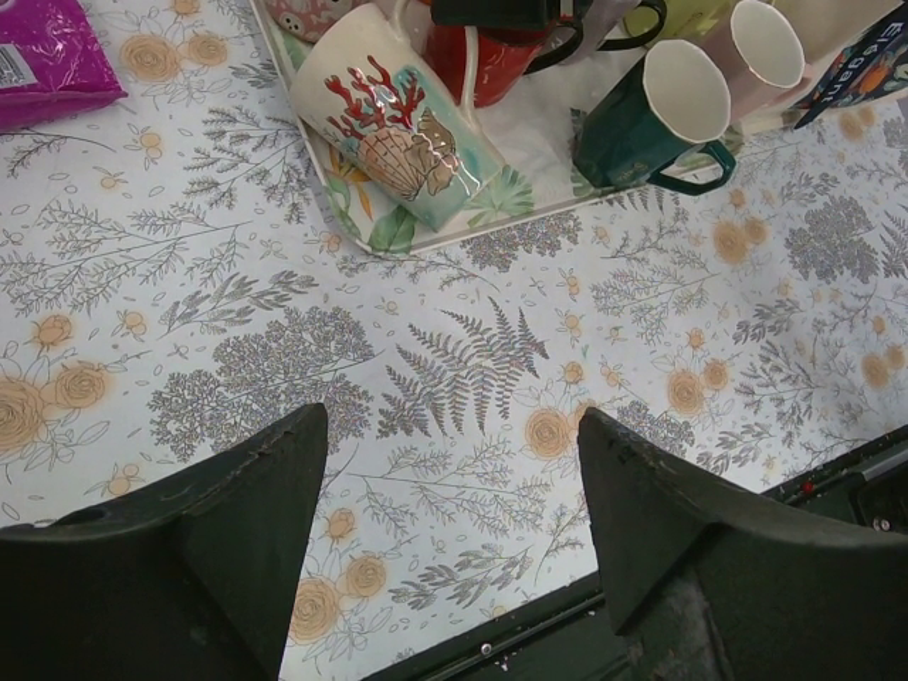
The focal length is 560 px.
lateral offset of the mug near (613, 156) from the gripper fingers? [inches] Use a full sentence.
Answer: The TCP must translate sideways to align with the mug near (613, 156), by 5.1 in right.
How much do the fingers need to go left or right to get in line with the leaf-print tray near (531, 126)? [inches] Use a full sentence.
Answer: To line the gripper up with the leaf-print tray near (531, 126), it needs to move 2.6 in right.
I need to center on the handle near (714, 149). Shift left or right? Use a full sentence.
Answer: For alignment with the handle near (714, 149), the direction of travel is right.
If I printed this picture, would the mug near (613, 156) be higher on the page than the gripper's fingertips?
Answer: Yes.
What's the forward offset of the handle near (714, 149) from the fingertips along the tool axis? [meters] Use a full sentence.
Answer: Along where the gripper points, the separation between its tips and the handle near (714, 149) is 0.312 m.
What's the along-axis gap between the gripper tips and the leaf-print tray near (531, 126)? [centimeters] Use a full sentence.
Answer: In the pointing direction, the distance still to close between the jaws and the leaf-print tray near (531, 126) is 38.8 cm.
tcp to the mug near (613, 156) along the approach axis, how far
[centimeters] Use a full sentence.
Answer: In the pointing direction, the distance still to close between the jaws and the mug near (613, 156) is 33.1 cm.
